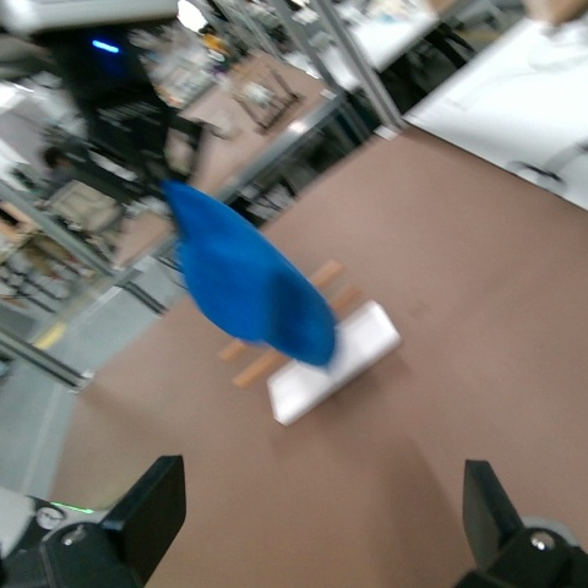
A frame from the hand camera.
Lining the jaws up with the blue towel located at column 246, row 287 requires a translation of 0.083 m left and 0.039 m up.
Along where the gripper points, the separation between its tips and the blue towel located at column 246, row 287 is 0.249 m.
